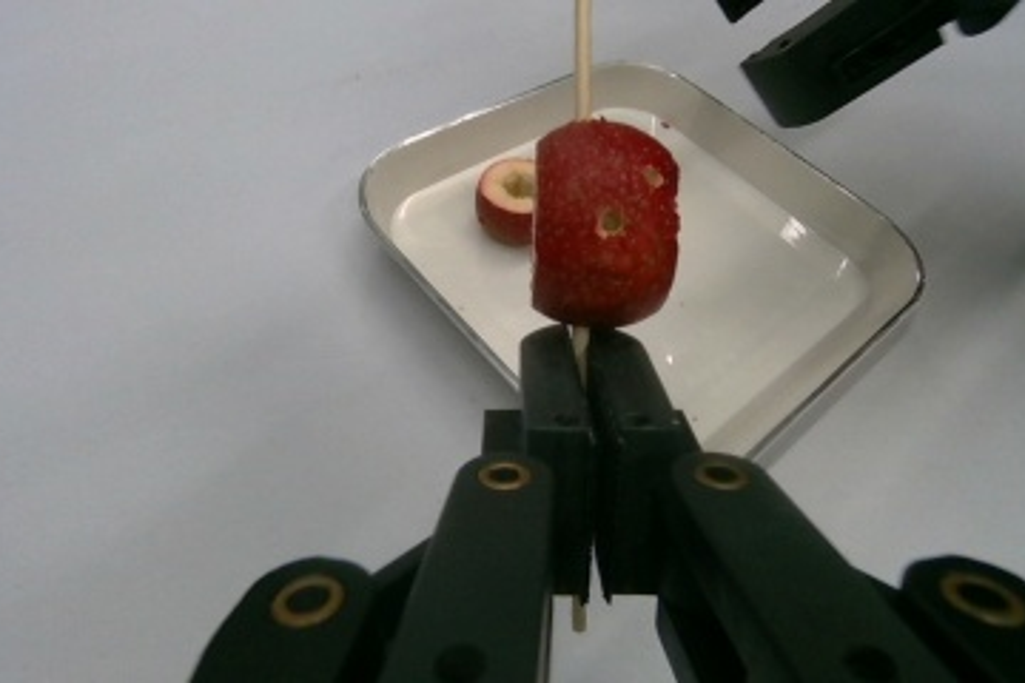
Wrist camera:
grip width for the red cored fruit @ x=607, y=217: 2.1 centimeters
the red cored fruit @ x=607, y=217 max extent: 3.1 centimeters
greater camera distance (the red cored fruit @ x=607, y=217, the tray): the tray
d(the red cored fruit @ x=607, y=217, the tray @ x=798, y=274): 15.8 centimeters
